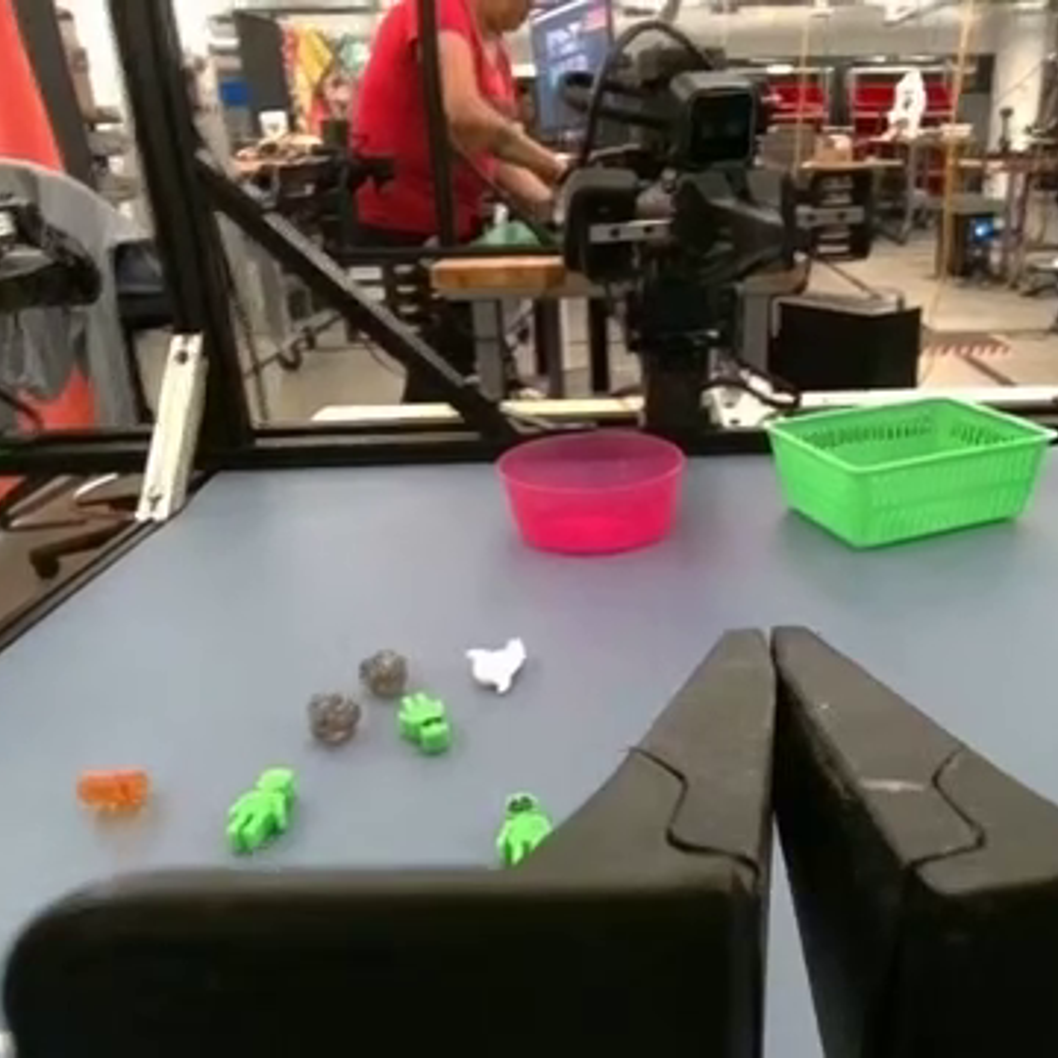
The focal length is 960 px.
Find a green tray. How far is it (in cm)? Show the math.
Location: (921, 468)
Opposite edges: (784, 487), (1044, 454)
Size in pixels = √((1044 - 784)² + (487 - 454)²) = 262 px
True size ≈ 16.1 cm
Depth = focal length × true size / size in pixels = 960 × 16.1 / 262 = 59.0 cm
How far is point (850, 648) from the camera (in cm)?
45.6
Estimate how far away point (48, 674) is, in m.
0.449
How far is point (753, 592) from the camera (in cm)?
51.3
